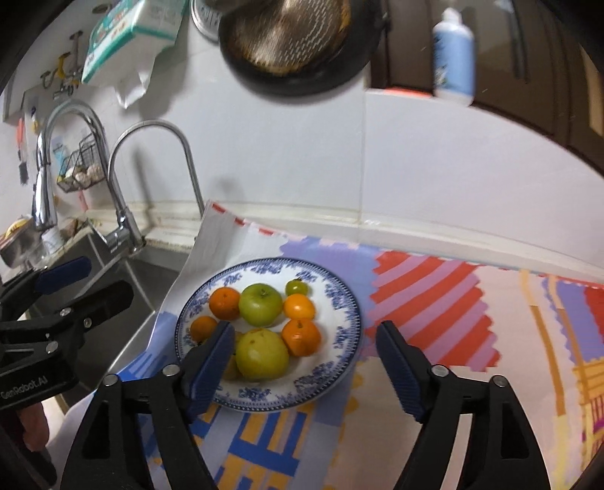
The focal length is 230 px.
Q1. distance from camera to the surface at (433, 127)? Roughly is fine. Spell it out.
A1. twenty-four centimetres

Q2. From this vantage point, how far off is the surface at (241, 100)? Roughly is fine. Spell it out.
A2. twenty-nine centimetres

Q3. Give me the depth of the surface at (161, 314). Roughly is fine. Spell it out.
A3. thirty centimetres

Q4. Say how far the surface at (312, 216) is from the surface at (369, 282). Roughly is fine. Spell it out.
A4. fourteen centimetres

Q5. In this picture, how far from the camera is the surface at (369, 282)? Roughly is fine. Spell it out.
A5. thirty-one centimetres

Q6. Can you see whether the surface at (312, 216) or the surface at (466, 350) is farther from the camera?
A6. the surface at (312, 216)

